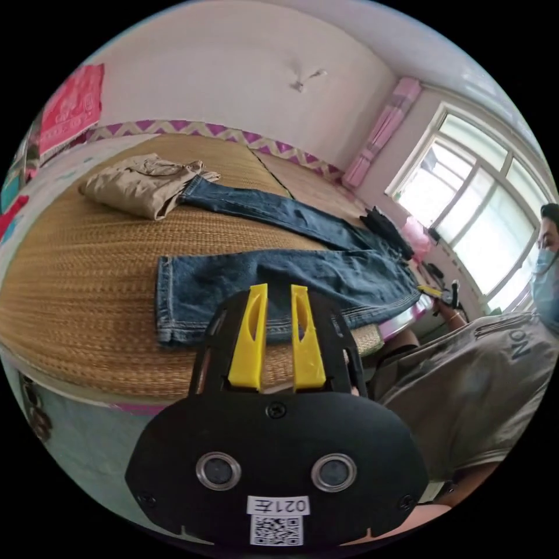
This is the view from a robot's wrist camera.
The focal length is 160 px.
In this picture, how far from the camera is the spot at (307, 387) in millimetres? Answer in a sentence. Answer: The camera depth at the spot at (307, 387) is 61 millimeters.
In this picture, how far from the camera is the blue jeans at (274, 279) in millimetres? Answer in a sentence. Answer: The camera depth at the blue jeans at (274, 279) is 335 millimeters.
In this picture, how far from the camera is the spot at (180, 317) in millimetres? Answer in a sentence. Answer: The camera depth at the spot at (180, 317) is 200 millimeters.
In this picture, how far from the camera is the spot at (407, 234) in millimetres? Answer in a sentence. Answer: The camera depth at the spot at (407, 234) is 1342 millimeters.
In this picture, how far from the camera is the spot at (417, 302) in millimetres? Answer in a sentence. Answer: The camera depth at the spot at (417, 302) is 686 millimeters.
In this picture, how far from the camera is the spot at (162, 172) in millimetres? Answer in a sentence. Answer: The camera depth at the spot at (162, 172) is 391 millimeters.
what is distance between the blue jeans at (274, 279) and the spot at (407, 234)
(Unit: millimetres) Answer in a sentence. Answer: The blue jeans at (274, 279) and the spot at (407, 234) sit about 1725 millimeters from each other.
